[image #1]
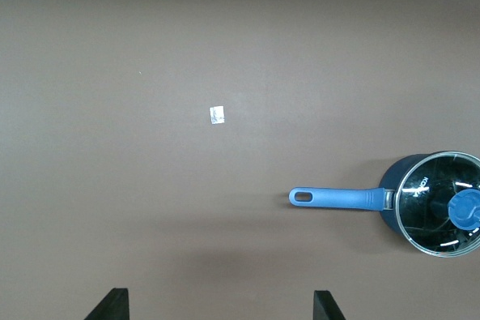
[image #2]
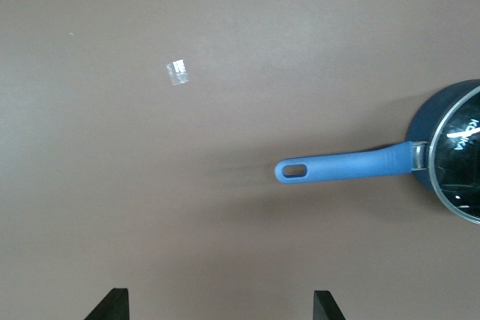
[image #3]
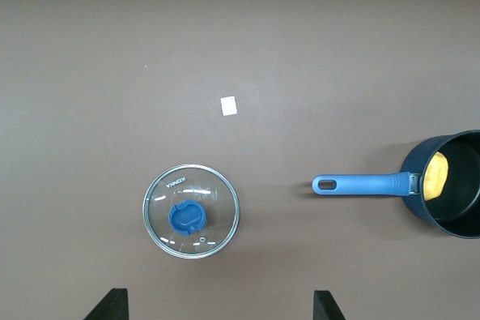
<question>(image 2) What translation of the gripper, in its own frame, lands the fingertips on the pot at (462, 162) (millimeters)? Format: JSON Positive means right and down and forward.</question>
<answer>{"right_mm": 270, "down_mm": -62, "forward_mm": 209}</answer>
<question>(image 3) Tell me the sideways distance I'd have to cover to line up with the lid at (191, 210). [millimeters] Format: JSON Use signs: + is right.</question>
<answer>{"right_mm": -73}</answer>
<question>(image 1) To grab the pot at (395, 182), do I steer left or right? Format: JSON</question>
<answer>{"estimate": "right"}</answer>
